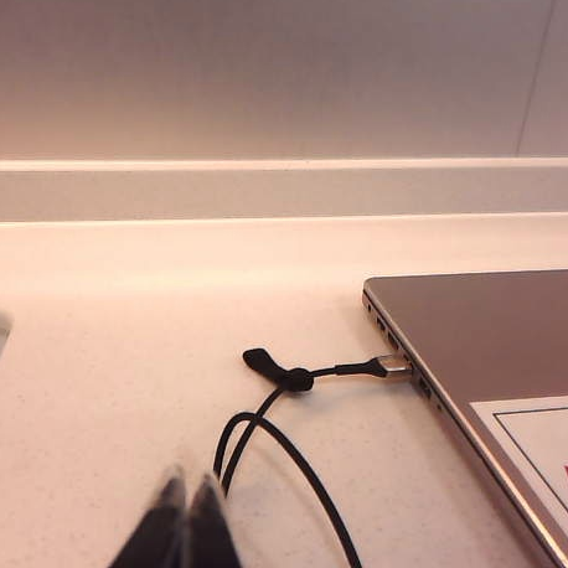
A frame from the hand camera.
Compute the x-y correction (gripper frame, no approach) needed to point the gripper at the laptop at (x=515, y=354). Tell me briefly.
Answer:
Shift 6.0 inches right and 4.1 inches down.
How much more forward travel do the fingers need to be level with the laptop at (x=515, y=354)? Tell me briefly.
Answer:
Around 7.1 inches to go.
